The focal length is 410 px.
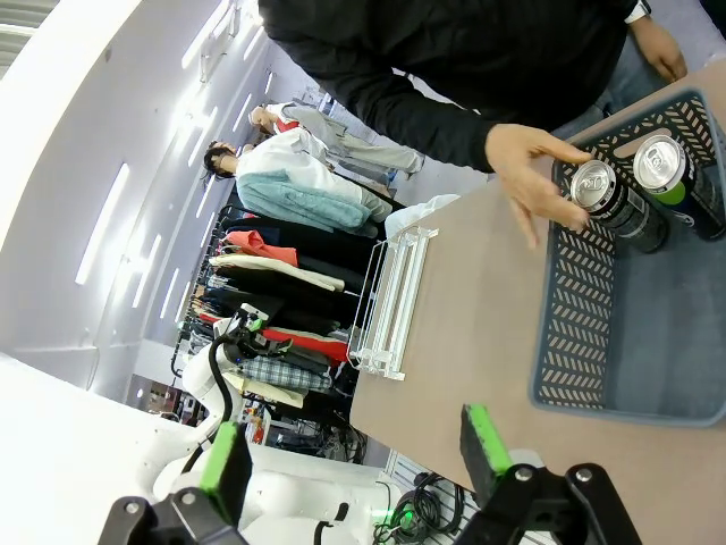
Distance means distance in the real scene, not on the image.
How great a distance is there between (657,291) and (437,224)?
0.651 metres

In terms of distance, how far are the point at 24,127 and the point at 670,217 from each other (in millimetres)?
2543

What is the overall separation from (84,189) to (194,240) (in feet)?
8.971

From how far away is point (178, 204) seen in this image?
4546 millimetres

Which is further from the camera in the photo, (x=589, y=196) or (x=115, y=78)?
(x=115, y=78)

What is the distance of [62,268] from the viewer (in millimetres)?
2688

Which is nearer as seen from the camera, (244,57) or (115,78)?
(115,78)

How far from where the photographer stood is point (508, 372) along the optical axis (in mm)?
604

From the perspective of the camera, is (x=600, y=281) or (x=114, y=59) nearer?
(x=600, y=281)

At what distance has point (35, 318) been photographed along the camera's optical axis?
2434 mm

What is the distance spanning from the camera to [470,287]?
78.1cm

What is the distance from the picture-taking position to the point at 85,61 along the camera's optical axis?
176.9 centimetres

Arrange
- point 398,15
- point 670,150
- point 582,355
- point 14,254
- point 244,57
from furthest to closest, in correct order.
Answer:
point 244,57 → point 14,254 → point 398,15 → point 582,355 → point 670,150

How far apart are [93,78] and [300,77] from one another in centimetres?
402.8

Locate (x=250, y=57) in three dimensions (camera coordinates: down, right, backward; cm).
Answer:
(-312.2, -159.0, -501.7)

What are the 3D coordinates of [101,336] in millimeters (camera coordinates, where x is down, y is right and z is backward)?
(564, -2645, -3535)

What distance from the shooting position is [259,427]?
9.626 feet

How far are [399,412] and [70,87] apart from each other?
2.419 meters

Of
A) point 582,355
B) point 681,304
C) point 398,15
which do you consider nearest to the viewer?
point 681,304

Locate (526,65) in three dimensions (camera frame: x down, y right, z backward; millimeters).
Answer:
(-364, 276, -591)

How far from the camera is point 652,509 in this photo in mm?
302

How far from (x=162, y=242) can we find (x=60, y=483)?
3.974m

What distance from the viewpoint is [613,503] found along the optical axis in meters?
0.076
